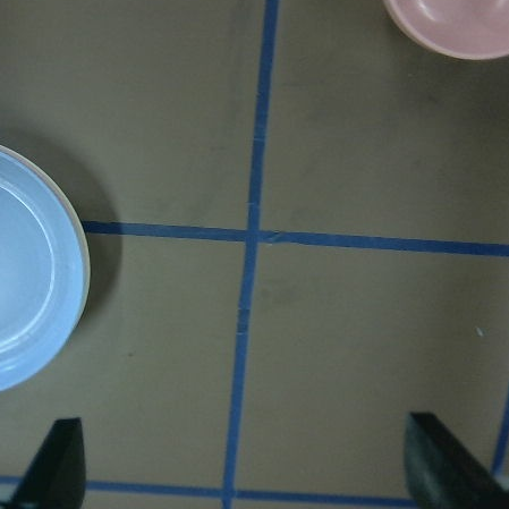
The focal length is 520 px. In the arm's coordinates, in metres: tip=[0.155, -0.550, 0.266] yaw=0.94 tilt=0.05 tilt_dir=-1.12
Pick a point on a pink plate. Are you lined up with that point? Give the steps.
Pink plate: pixel (463, 10)
Where the gripper would land: (225, 261)
Gap right in the image: about 0.177 m
Gap up in the image: about 0.189 m
Image right, in the arm's axes = (cos(yaw), sin(yaw)) = (cos(0.94), sin(0.94)) = (0.590, 0.808)
Image up, in the arm's axes = (-sin(yaw), cos(yaw)) = (-0.808, 0.590)
Move = gap right * image right + gap up * image up = 0.177 * (0.590, 0.808) + 0.189 * (-0.808, 0.590) = (-0.048, 0.255) m
New position = tip + move = (0.155, -0.550) + (-0.048, 0.255) = (0.107, -0.295) m
Distance to move = sqrt((-0.048)^2 + 0.255^2) = 0.259 m
Lined up (within 0.02 m)? 0.259 >= 0.02, so no
